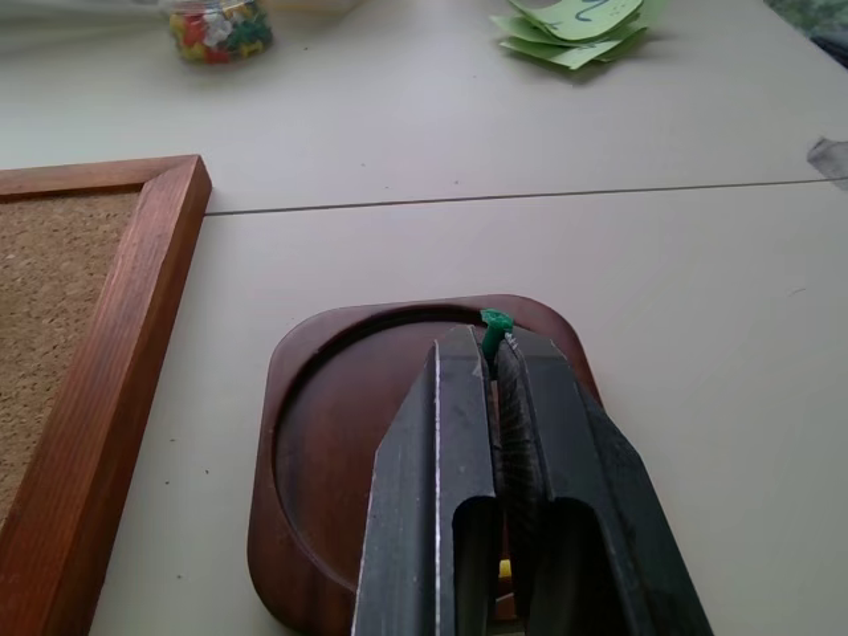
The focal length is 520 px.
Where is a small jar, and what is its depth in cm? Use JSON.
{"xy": [219, 25], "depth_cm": 30.5}
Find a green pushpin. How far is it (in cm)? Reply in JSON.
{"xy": [494, 329], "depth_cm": 9.2}
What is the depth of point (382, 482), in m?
0.06
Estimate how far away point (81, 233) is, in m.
0.20
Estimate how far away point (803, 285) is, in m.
0.19
